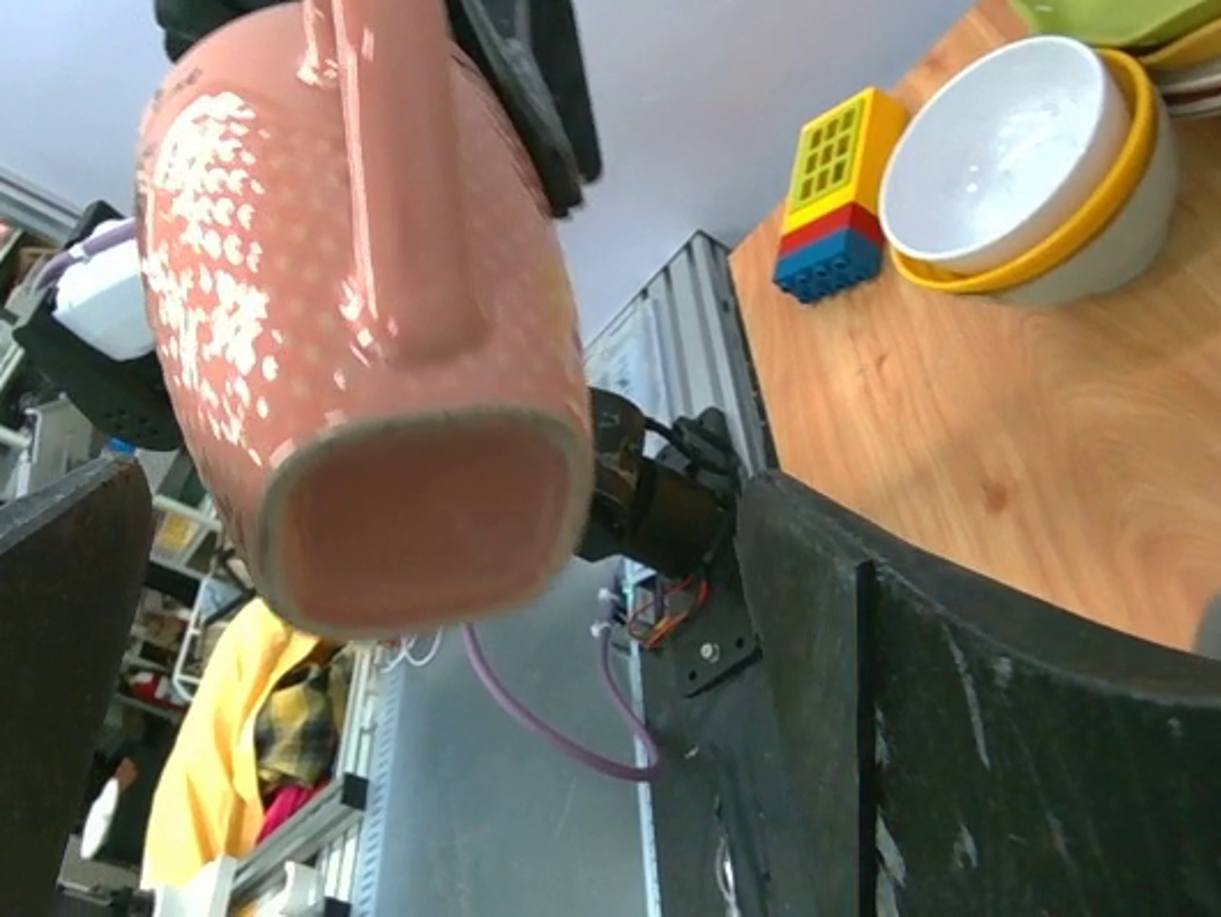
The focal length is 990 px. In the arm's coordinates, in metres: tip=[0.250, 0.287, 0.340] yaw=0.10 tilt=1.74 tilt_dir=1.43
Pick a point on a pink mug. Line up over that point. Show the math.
Pink mug: at (365, 323)
Going straight down, the gripper lands at: (441, 477)
Error right in the picture ≈ 0.018 m (measured in the arm's xy plane; from this camera angle, the point appears left of the landing spot)
Error up in the picture ≈ -0.002 m
Picture right, in the arm's axes = (cos(yaw), sin(yaw)) = (cos(0.10), sin(0.10)) = (0.995, 0.100)
Picture up, in the arm's axes = (-sin(yaw), cos(yaw)) = (-0.100, 0.995)
Move = error right × picture right + error up × picture up = 0.018 × (0.995, 0.100) + (-0.002) × (-0.100, 0.995) = (0.018, 0.000) m
Goal = tip + move = (0.250, 0.287) + (0.018, 0.000) = (0.268, 0.287) m
Length of the move = √(0.018² + 0.000²) = 0.018 m
Lined up before the move (within 0.02 m)? 0.018 < 0.02, so yes
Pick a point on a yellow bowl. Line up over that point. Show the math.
Yellow bowl: at (1037, 261)
Going straight down, the gripper lands at: (441, 477)
Error right in the picture ≈ 0.059 m
Error up in the picture ≈ 0.245 m
Picture right, in the arm's axes = (cos(yaw), sin(yaw)) = (cos(0.10), sin(0.10)) = (0.995, 0.100)
Picture up, in the arm's axes = (-sin(yaw), cos(yaw)) = (-0.100, 0.995)
Move = error right × picture right + error up × picture up = 0.059 × (0.995, 0.100) + 0.245 × (-0.100, 0.995) = (0.034, 0.250) m
Goal = tip + move = (0.250, 0.287) + (0.034, 0.250) = (0.284, 0.537) m
Length of the move = √(0.034² + 0.250²) = 0.252 m
Lined up before the move (within 0.02 m)? 0.252 ≥ 0.02, so no
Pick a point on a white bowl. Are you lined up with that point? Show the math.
White bowl: at (1010, 146)
Going straight down, the gripper lands at: (441, 477)
Error right in the picture ≈ 0.085 m
Error up in the picture ≈ 0.315 m
Picture right, in the arm's axes = (cos(yaw), sin(yaw)) = (cos(0.10), sin(0.10)) = (0.995, 0.100)
Picture up, in the arm's axes = (-sin(yaw), cos(yaw)) = (-0.100, 0.995)
Move = error right × picture right + error up × picture up = 0.085 × (0.995, 0.100) + 0.315 × (-0.100, 0.995) = (0.053, 0.322) m
Goal = tip + move = (0.250, 0.287) + (0.053, 0.322) = (0.303, 0.609) m
Length of the move = √(0.053² + 0.322²) = 0.326 m
Lined up (within 0.02 m)? 0.326 ≥ 0.02, so no
